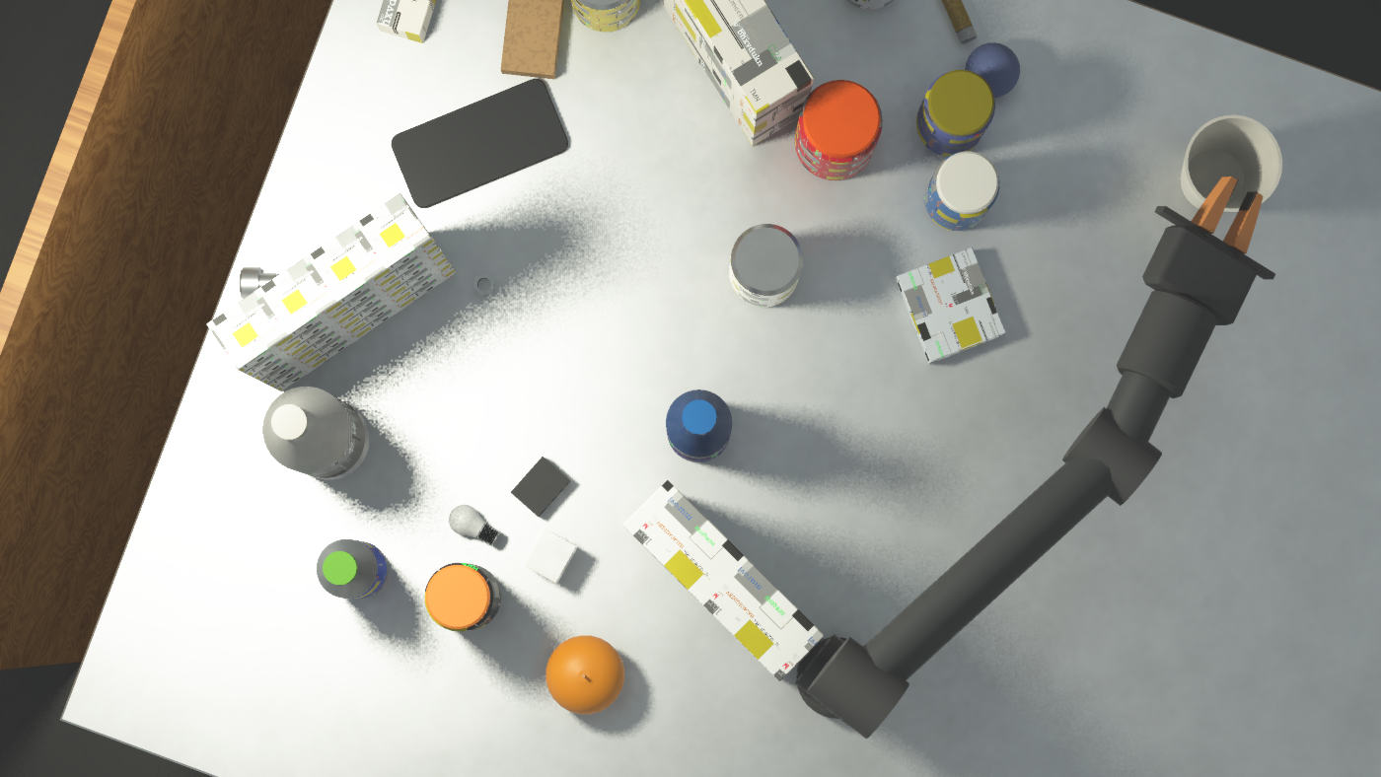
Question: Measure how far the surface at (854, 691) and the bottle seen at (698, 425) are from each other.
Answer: The surface at (854, 691) and the bottle seen at (698, 425) are 0.32 m apart.

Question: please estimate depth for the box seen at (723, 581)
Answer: The estimated depth of the box seen at (723, 581) from the camera is 2.72 m.

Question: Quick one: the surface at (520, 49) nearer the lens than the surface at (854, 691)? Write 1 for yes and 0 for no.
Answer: 0

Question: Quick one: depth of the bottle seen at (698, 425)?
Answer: Along the camera's viewing axis, the bottle seen at (698, 425) is 2.78 m out.

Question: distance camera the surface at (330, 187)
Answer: From the look of it, the surface at (330, 187) is 3.03 m from the camera.

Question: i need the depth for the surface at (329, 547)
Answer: From where the picture was taken, the surface at (329, 547) is about 2.88 m away.

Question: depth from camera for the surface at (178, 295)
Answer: The distance from the camera to the surface at (178, 295) is 3.58 m.

